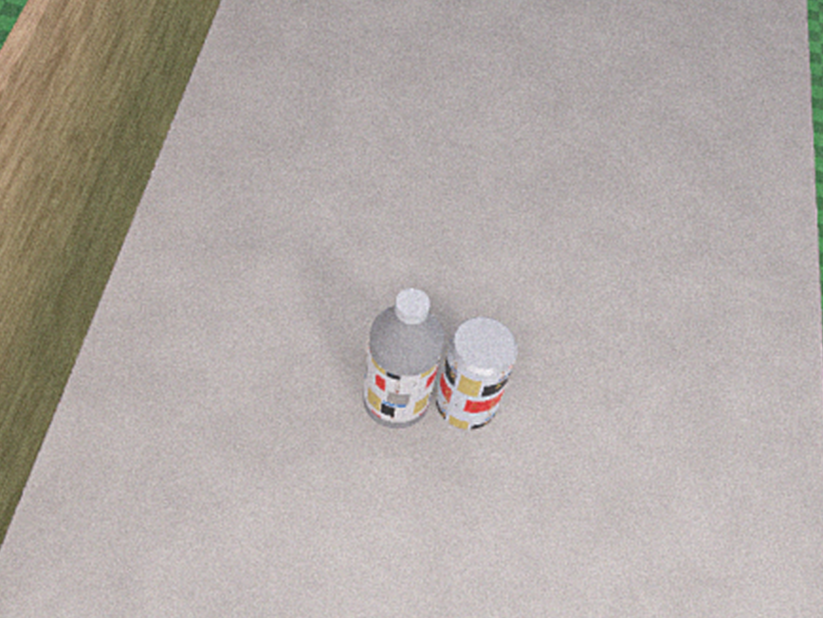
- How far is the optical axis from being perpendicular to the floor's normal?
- ~56 degrees
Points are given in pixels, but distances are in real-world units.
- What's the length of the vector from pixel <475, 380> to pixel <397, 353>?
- ~82 millimeters
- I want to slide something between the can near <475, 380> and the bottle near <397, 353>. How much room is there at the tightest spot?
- ~6 millimeters
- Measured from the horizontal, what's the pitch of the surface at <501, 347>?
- ~1 degree
